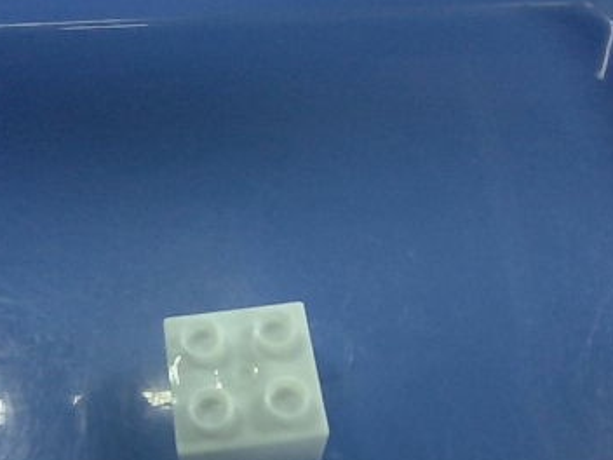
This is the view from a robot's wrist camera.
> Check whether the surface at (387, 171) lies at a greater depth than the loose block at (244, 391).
yes
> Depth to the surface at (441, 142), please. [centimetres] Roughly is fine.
It's 24 cm away.
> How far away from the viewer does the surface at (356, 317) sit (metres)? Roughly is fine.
0.20 m.
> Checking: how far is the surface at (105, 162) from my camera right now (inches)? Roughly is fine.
It's 9 in away.
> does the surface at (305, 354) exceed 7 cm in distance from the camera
yes
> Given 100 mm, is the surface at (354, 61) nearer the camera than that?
no
